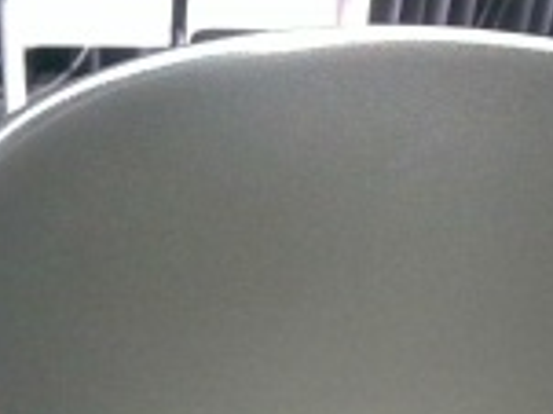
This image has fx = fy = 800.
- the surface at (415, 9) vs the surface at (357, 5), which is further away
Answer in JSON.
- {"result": "surface at (415, 9)"}
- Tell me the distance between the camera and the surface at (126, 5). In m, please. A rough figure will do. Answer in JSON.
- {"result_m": 1.7}
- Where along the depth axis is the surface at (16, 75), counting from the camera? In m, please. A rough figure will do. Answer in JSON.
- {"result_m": 1.7}
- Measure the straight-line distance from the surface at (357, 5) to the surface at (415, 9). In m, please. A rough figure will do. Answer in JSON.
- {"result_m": 0.4}
